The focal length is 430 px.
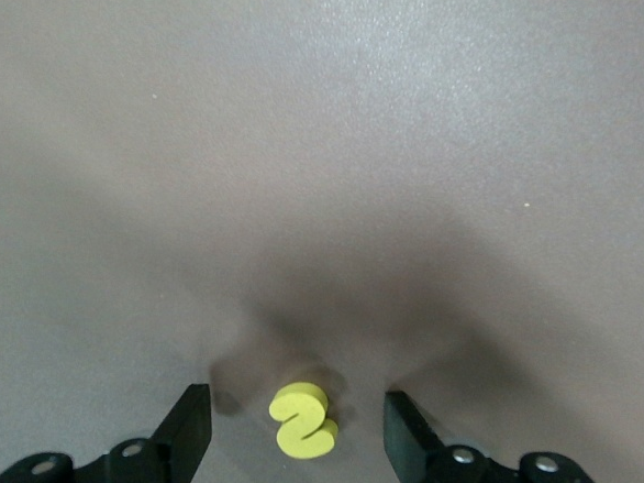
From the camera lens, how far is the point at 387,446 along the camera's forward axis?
0.482 feet

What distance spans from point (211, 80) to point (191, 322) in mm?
82

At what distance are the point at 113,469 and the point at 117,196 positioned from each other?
8.5cm

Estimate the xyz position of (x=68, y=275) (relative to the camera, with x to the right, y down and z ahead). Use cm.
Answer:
(-9.2, 1.2, 15.4)

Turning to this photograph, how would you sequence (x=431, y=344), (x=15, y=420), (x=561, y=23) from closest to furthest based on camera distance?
1. (x=561, y=23)
2. (x=431, y=344)
3. (x=15, y=420)

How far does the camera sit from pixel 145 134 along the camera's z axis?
14.0 cm

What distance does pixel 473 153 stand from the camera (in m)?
0.127

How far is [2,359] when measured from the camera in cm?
16.5

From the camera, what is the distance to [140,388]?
0.159 metres

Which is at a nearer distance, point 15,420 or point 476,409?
point 476,409

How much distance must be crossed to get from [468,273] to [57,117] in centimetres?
14.6

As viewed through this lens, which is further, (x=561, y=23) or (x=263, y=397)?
(x=263, y=397)

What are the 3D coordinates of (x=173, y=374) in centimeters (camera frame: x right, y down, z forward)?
(-5.4, 4.9, 15.5)

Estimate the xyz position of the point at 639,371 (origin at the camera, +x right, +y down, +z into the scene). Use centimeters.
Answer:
(9.9, 4.1, 13.2)

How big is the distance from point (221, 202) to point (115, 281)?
50 millimetres

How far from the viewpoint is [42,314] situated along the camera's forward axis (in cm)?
15.8

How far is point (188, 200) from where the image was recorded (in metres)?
0.142

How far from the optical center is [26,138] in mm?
146

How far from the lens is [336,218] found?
5.38 inches

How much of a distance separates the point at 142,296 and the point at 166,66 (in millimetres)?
78

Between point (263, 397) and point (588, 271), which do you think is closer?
point (588, 271)

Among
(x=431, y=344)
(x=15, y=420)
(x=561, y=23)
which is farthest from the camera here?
(x=15, y=420)

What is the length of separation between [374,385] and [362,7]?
12.0 centimetres
